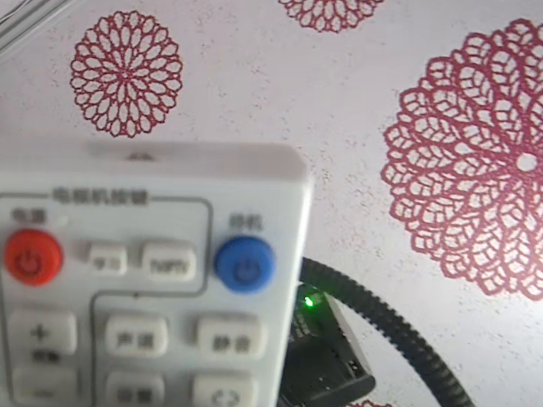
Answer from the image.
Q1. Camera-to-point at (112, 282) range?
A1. 6.2 centimetres

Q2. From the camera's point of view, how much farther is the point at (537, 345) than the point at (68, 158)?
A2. 78.2 centimetres

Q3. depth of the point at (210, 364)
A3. 7.0 centimetres

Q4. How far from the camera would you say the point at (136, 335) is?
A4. 6.5 centimetres

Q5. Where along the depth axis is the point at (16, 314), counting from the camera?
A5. 6.0 centimetres

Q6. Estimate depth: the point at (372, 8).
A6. 74.3 centimetres

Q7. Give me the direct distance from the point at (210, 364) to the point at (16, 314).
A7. 3.0 centimetres

